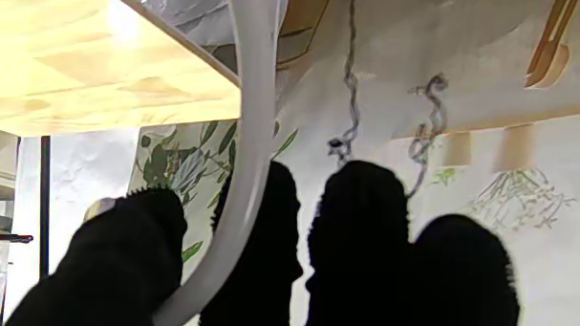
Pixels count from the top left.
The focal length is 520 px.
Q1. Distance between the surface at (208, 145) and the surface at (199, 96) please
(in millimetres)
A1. 434 millimetres

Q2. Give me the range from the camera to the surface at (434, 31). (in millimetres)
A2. 690 millimetres

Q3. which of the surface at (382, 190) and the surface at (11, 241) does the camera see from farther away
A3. the surface at (11, 241)

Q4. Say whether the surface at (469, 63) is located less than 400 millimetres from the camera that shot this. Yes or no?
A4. no

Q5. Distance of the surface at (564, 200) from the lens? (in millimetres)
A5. 509 millimetres

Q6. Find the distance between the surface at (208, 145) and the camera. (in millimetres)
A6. 901 millimetres

